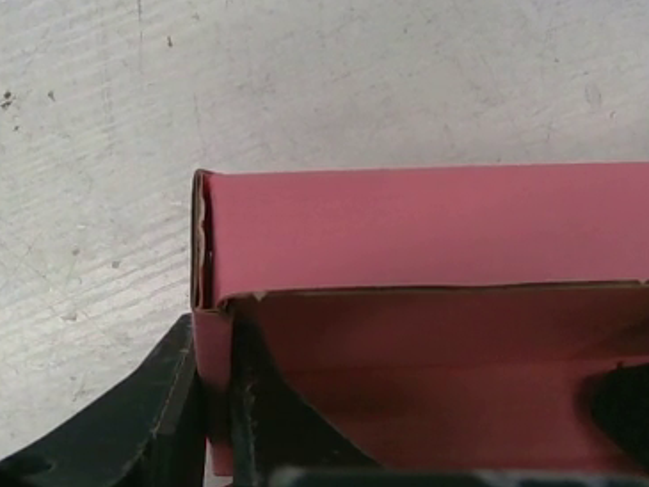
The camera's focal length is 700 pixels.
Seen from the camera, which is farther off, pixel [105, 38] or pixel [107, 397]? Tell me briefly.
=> Between pixel [105, 38] and pixel [107, 397], the one lying at greater depth is pixel [105, 38].
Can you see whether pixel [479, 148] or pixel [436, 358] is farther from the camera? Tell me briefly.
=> Comparing how far pixel [479, 148] and pixel [436, 358] are from the camera, the farther is pixel [479, 148].
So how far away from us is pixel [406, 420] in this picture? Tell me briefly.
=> In camera coordinates, pixel [406, 420] has a depth of 16.6 centimetres.
